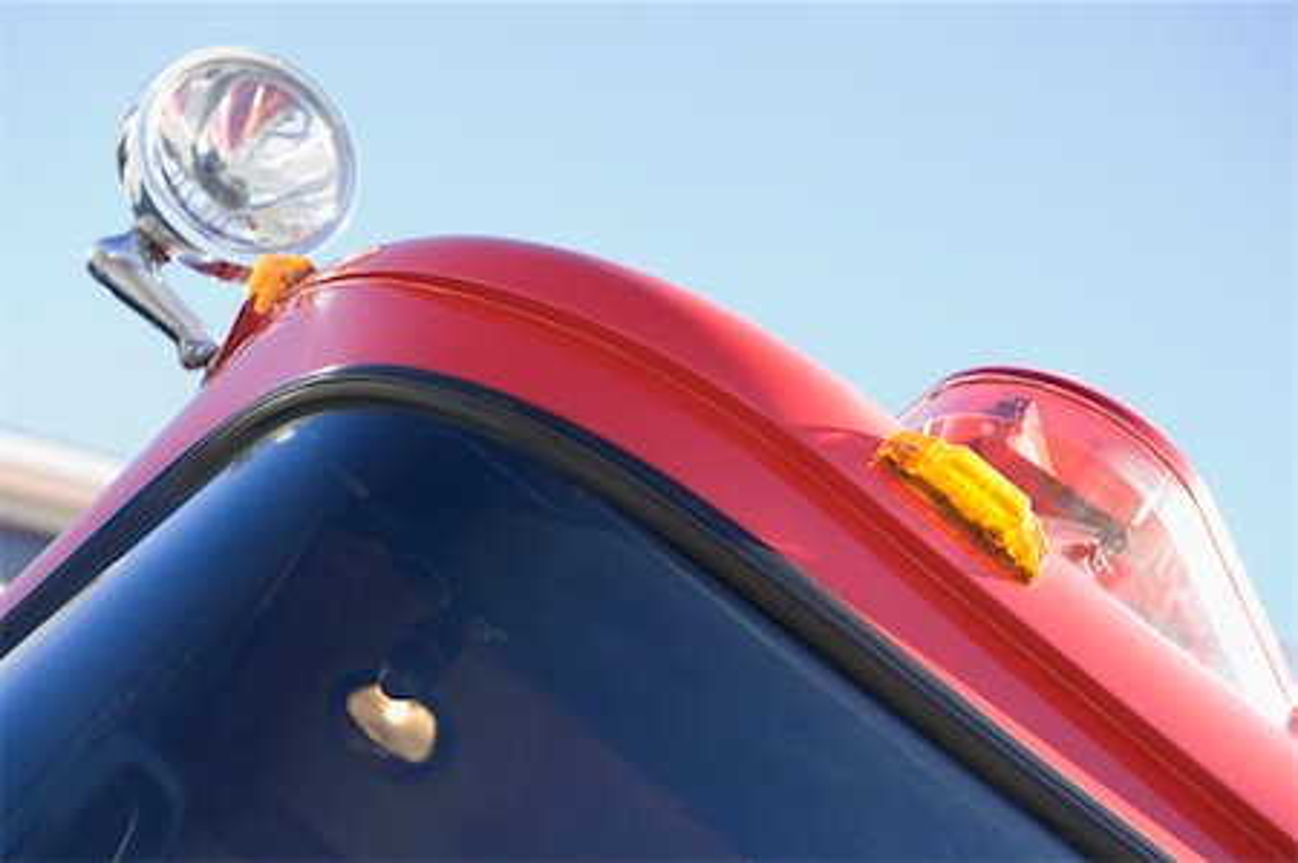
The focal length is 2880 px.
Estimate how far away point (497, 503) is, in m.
1.57
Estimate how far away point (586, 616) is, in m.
1.53
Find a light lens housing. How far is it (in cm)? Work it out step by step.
Pixel: (237, 157)
Opposite edges: (131, 116), (350, 200)
Size in pixels = √((350 - 131)² + (200 - 116)²) = 235 px
Actual size ≈ 16.0 cm
Depth = focal length × actual size / size in pixels = 2880 × 16.0 / 235 = 196.1 cm
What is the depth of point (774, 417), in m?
1.61
